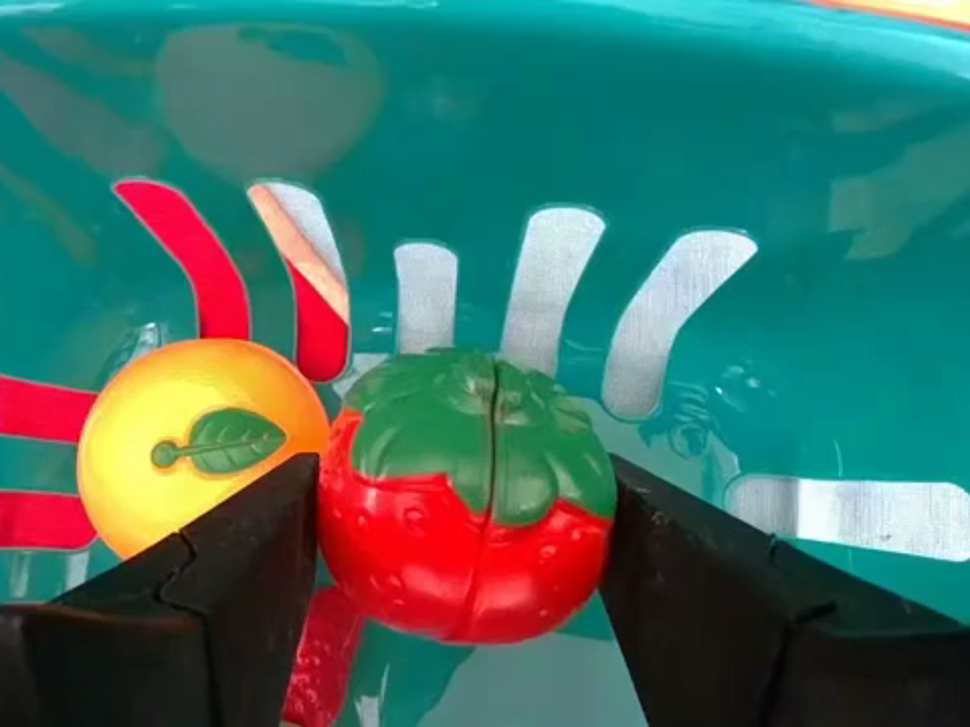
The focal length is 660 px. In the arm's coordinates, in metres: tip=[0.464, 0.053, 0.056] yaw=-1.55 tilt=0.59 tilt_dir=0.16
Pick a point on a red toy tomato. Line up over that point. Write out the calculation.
Red toy tomato: pixel (465, 475)
Where the gripper would land: (458, 485)
Error right in the image ≈ 0.001 m
Error up in the image ≈ 0.000 m
Image right, in the arm's axes = (cos(yaw), sin(yaw)) = (cos(-1.55), sin(-1.55)) = (0.021, -1.000)
Image up, in the arm's axes = (-sin(yaw), cos(yaw)) = (1.000, 0.021)
Move = error right · image right + error up · image up = 0.001 · (0.021, -1.000) + 0.000 · (1.000, 0.021) = (0.000, -0.001) m
New position = tip + move = (0.464, 0.053) + (0.000, -0.001) = (0.464, 0.052) m
Length of the move = √(0.000² + (-0.001)²) = 0.001 m
Lined up already (within 0.02 m)? 0.001 < 0.02, so yes
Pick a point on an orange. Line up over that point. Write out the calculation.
Orange: pixel (205, 412)
Where the gripper would land: (458, 485)
Error right in the image ≈ -0.048 m
Error up in the image ≈ 0.015 m
Image right, in the arm's axes = (cos(yaw), sin(yaw)) = (cos(-1.55), sin(-1.55)) = (0.021, -1.000)
Image up, in the arm's axes = (-sin(yaw), cos(yaw)) = (1.000, 0.021)
Move = error right · image right + error up · image up = -0.048 · (0.021, -1.000) + 0.015 · (1.000, 0.021) = (0.014, 0.048) m
New position = tip + move = (0.464, 0.053) + (0.014, 0.048) = (0.478, 0.101) m
Length of the move = √(0.014² + 0.048²) = 0.050 m
Lined up already (within 0.02 m)? 0.050 ≥ 0.02, so no
